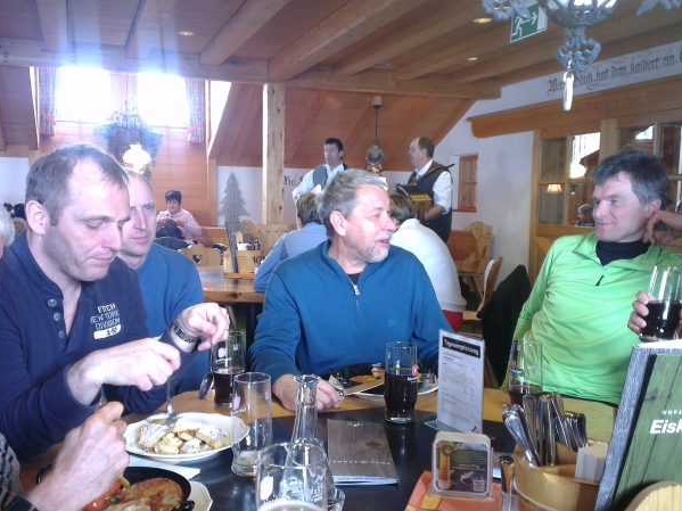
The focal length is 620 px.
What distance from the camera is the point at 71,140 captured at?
10518 millimetres

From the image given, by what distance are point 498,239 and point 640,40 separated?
3.17m

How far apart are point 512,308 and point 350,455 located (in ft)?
7.46

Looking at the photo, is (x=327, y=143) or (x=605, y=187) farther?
(x=327, y=143)

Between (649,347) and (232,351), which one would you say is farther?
(232,351)

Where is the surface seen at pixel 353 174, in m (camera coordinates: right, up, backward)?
(0.05, 0.33, -2.52)

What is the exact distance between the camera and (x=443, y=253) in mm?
3329

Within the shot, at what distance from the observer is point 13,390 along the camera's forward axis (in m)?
1.44

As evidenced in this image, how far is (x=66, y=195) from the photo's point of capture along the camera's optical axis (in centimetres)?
158

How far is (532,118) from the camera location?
7698 millimetres

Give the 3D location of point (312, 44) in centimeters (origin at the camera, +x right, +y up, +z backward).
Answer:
(-27, 198, -582)

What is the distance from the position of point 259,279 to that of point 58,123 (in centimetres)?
854

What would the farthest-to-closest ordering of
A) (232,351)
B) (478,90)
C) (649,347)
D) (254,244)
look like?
(478,90)
(254,244)
(232,351)
(649,347)

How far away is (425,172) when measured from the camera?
6.51 metres

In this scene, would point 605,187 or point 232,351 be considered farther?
point 605,187

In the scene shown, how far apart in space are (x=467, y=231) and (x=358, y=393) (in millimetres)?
7683

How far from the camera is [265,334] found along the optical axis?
2.20m

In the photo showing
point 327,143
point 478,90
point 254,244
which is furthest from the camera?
point 478,90

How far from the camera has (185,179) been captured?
11331mm

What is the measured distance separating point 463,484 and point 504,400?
652mm

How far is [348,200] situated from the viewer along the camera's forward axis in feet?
7.92

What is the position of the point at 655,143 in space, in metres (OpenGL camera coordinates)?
(3.10, 1.10, -6.12)

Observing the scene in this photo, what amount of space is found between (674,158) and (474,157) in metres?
3.56
